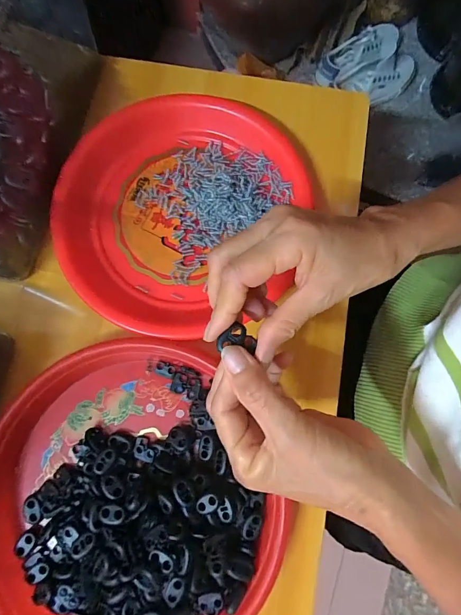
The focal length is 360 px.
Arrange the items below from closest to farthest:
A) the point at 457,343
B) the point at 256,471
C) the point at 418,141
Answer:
the point at 256,471 → the point at 457,343 → the point at 418,141

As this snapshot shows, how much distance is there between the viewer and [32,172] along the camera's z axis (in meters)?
0.310

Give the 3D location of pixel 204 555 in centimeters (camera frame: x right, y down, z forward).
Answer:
(-1.9, 18.4, 27.7)

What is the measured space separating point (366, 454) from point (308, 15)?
0.923 metres

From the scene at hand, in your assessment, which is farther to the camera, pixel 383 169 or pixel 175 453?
pixel 383 169

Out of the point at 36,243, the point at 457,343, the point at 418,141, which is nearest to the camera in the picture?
the point at 457,343

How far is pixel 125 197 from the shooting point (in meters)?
0.349

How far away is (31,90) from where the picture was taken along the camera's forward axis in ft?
1.040

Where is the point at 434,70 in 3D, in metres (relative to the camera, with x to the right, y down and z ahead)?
(0.480, -0.558, 0.796)

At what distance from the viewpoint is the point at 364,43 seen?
75.3cm

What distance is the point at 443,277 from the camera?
34.9cm

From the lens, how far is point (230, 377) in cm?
21.1

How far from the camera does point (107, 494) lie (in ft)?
0.947

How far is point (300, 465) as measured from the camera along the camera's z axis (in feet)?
0.650

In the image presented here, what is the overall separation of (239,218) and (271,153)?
72 mm

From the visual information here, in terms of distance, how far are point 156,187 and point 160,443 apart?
0.234 metres

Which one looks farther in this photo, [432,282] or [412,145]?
[412,145]

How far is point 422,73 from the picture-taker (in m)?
0.809

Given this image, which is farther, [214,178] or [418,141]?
[418,141]

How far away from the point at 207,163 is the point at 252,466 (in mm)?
272

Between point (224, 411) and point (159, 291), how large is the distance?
0.496 feet

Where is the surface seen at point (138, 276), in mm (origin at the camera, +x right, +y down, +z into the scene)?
(-86, -29, 338)

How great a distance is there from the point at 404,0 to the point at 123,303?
3.096ft
